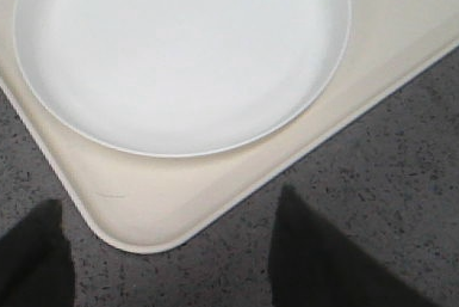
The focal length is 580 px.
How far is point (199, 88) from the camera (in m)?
0.315
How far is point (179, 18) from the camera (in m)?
0.339
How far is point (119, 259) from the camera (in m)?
0.277
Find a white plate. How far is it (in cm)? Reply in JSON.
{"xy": [181, 19], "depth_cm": 33.9}
